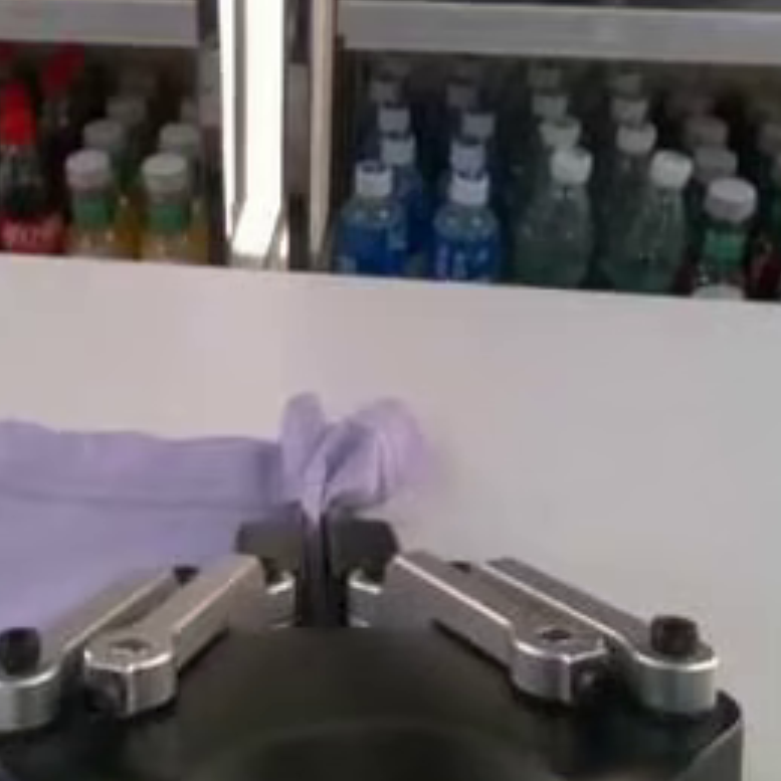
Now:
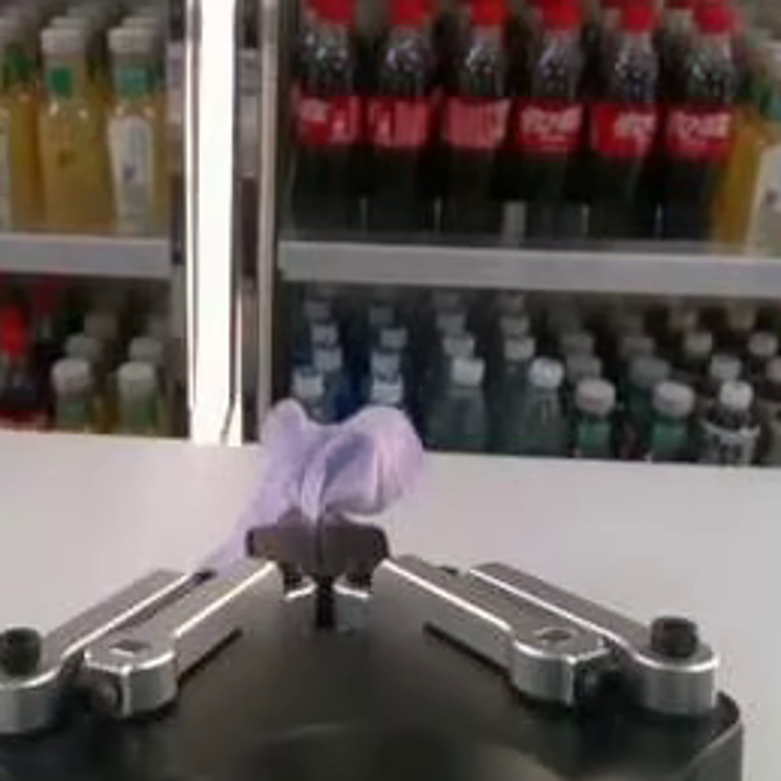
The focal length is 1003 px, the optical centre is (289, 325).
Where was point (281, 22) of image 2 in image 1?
out of view
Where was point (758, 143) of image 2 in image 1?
out of view
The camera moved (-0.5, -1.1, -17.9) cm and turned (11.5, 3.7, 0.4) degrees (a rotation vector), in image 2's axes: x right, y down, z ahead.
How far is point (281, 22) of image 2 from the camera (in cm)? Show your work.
Same point in image 1: out of view, so can't triangulate
Depth: about 91.1 cm
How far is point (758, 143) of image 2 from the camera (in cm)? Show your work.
Same point in image 1: out of view, so can't triangulate
Depth: about 93.7 cm
